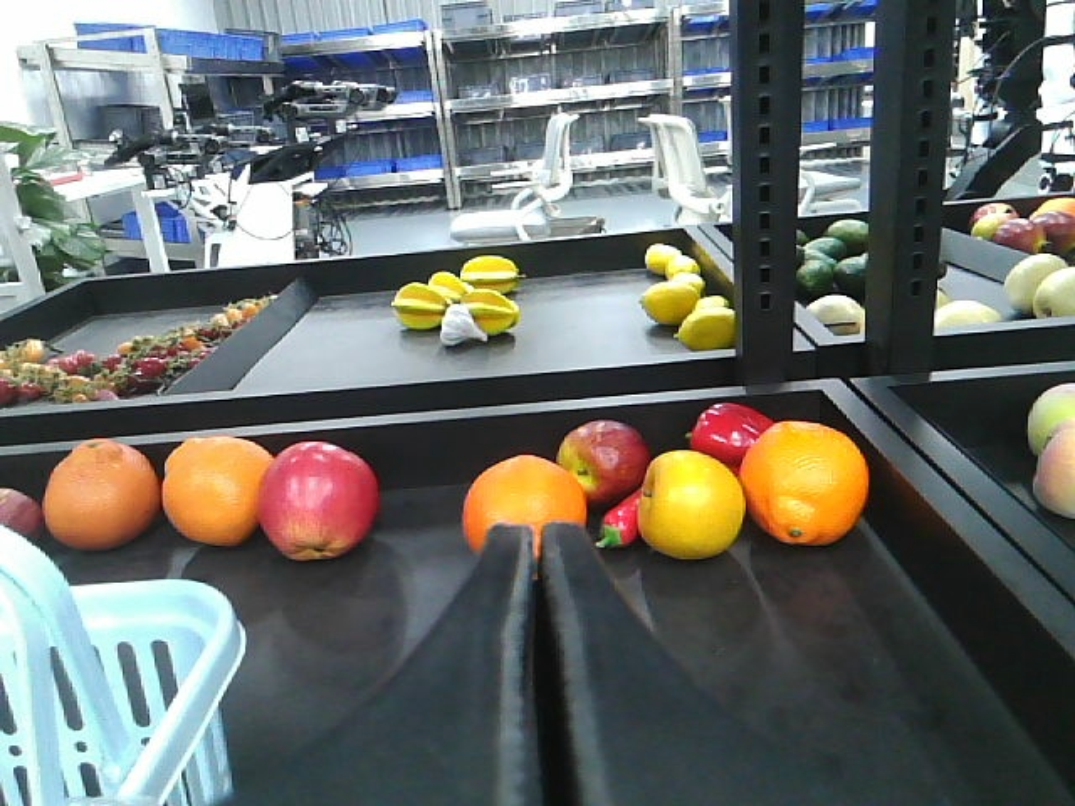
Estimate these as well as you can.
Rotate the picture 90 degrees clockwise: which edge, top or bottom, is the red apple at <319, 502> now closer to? Top.
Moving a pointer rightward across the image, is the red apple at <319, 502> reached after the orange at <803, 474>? No.
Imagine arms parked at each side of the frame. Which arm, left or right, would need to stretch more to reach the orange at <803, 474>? Left.
